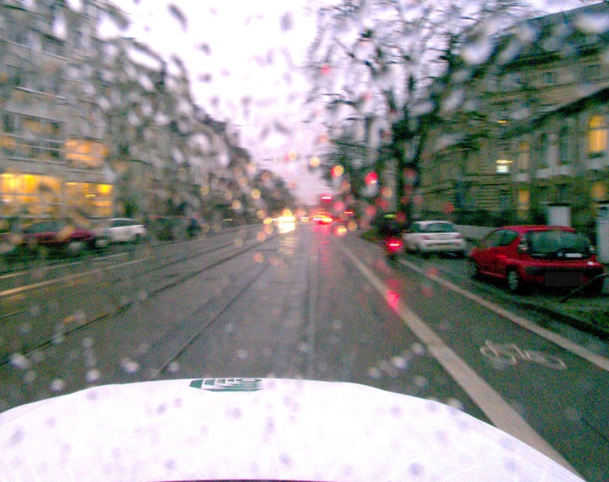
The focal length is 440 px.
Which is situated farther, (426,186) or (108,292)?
(426,186)

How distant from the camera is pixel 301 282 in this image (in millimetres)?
10544

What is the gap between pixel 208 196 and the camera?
67.6 metres

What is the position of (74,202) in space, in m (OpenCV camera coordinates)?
(-18.74, -3.01, 33.01)

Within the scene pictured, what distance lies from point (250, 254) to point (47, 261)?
7.32 m

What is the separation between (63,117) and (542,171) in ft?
108

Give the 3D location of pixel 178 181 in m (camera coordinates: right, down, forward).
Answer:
(-14.44, -6.67, 48.13)

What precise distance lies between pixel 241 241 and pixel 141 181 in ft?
71.0

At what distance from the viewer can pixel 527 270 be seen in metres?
10.4

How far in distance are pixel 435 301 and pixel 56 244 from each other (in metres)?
14.7

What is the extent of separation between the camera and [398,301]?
8.56 metres

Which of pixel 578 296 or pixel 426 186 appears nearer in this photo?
pixel 578 296

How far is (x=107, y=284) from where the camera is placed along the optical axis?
8889 mm

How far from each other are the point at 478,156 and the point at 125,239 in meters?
37.0

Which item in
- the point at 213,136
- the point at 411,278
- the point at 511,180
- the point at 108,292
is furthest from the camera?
the point at 213,136

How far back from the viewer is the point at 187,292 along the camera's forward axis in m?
8.42

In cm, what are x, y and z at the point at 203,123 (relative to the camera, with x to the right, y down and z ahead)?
(-1596, -1788, 6586)

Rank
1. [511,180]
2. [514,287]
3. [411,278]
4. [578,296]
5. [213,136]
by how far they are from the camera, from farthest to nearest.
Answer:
[213,136] > [511,180] > [411,278] > [514,287] > [578,296]

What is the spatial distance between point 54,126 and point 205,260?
2191cm

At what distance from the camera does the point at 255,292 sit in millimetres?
8884

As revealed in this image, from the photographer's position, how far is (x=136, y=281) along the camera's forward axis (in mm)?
9452

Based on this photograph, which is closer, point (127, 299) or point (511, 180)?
point (127, 299)

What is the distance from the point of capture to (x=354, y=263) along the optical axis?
15.2 m
